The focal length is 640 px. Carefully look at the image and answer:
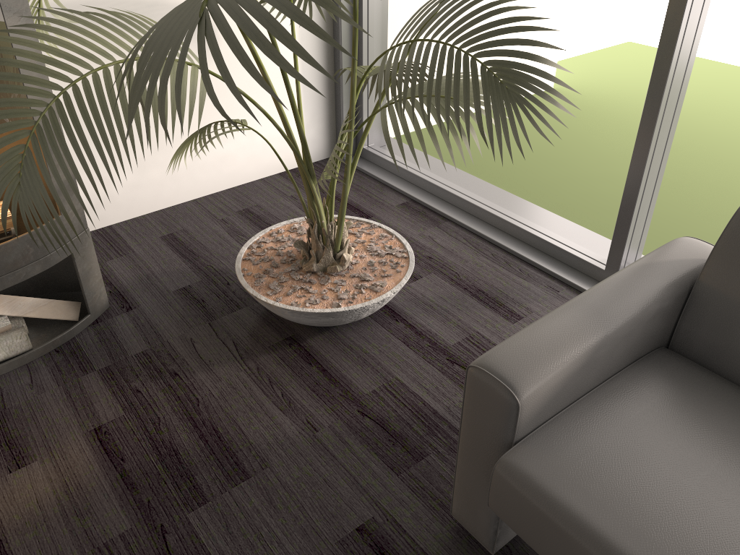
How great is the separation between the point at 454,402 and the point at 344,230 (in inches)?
26.6

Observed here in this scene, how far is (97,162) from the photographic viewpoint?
2.65m

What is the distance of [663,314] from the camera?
1.49m

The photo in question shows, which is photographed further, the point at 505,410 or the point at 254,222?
the point at 254,222

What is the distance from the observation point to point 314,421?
6.06 feet

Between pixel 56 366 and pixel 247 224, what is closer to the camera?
pixel 56 366

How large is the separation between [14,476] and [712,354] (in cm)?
178

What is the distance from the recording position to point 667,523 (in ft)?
3.61

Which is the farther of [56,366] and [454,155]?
[454,155]

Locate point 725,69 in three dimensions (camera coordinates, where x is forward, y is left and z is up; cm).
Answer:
(481, -267, 138)

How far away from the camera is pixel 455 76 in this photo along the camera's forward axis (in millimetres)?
1458

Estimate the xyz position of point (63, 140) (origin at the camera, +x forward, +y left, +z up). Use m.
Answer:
(1.43, 0.68, 0.25)

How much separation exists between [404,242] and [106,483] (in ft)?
4.02

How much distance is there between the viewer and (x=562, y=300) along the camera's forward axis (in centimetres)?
234

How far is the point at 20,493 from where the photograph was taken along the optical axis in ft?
5.38

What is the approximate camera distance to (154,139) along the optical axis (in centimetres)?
276

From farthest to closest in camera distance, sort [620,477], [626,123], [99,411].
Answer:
[626,123], [99,411], [620,477]

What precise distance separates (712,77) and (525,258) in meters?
3.06

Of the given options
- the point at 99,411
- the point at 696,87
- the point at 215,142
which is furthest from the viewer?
the point at 696,87

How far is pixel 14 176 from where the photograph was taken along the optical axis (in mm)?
1438

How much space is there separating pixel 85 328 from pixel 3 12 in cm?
103

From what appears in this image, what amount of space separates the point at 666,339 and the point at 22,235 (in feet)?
5.93

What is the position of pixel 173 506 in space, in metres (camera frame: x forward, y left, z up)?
(1.61, 0.49, -0.64)
